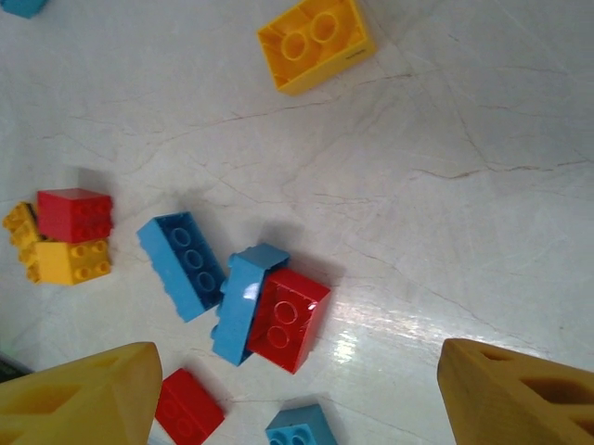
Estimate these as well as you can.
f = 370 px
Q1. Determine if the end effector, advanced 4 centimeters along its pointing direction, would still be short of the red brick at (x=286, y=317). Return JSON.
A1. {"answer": true}

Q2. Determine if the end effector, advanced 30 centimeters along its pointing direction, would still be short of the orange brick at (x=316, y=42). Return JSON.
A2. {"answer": false}

